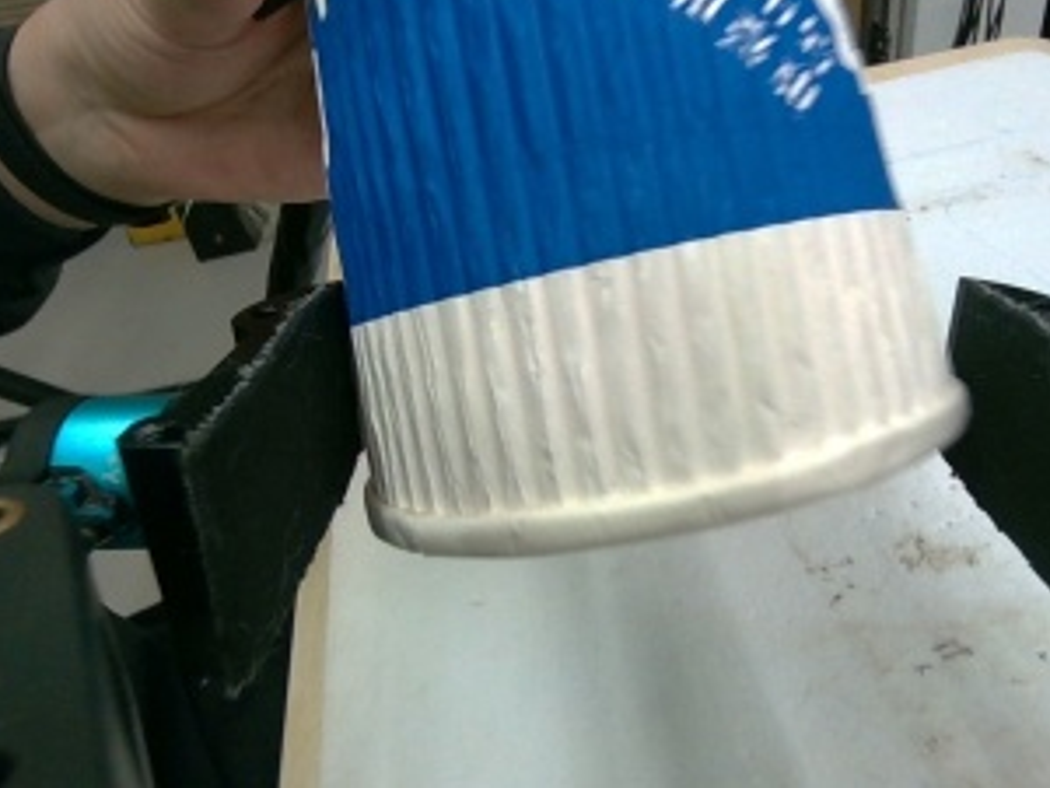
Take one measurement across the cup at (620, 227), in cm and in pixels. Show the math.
Real size ≈ 6.8 cm
Edge pixels: (345, 261), (894, 194)
Size in pixels = √((894 - 345)² + (261 - 194)²) = 553 px
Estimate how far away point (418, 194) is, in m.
0.091
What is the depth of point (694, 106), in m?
0.085
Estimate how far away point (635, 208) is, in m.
0.084
